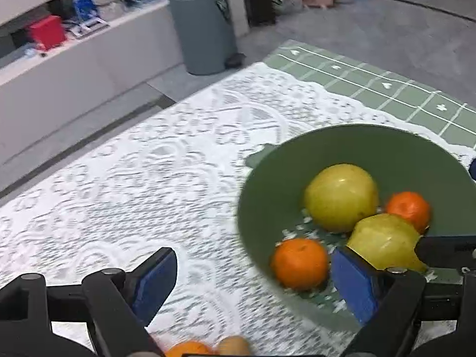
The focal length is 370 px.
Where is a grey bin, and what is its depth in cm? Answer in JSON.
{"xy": [200, 7], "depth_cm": 137.1}
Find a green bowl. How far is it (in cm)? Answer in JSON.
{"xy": [401, 160], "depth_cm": 33.2}
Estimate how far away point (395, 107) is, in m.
0.49
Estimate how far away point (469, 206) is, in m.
0.26
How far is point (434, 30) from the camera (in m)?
1.69
